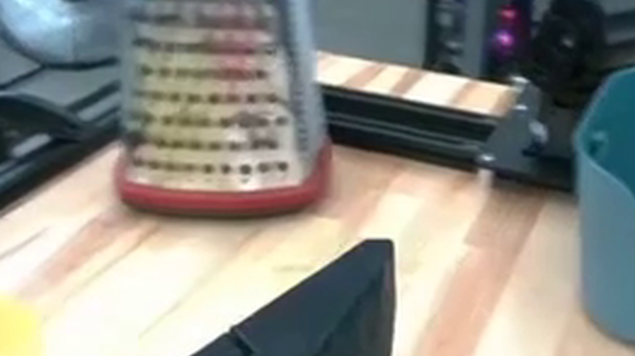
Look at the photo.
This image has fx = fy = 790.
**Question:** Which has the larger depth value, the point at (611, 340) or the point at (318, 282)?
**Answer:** point at (611, 340)

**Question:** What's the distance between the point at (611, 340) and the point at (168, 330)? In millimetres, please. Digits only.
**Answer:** 267

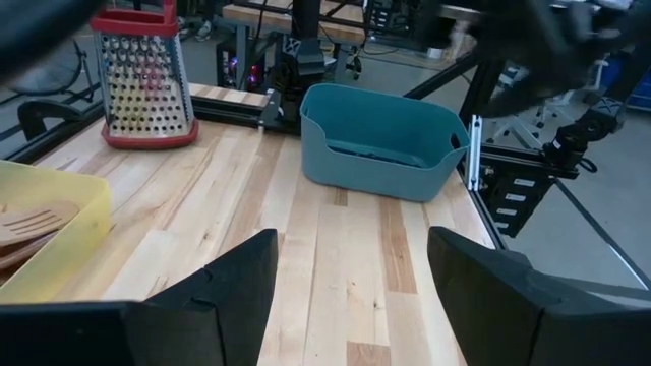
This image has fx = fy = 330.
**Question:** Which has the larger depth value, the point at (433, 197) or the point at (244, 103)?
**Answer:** point at (244, 103)

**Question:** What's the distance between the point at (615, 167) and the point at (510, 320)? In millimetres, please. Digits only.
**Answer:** 4027

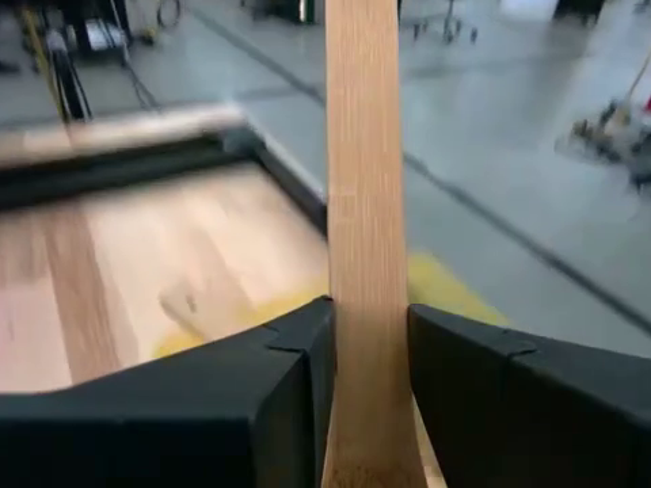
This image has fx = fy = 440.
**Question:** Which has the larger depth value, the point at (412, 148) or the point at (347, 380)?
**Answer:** point at (412, 148)

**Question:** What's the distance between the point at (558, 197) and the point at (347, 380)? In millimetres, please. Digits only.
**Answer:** 2517

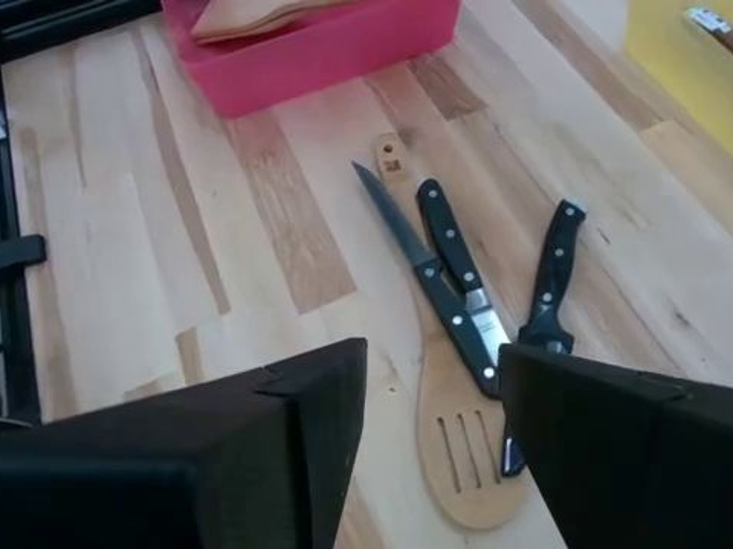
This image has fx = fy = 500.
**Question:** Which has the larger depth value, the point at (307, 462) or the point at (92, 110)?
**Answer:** point at (92, 110)

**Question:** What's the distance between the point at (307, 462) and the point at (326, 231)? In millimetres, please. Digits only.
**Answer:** 329

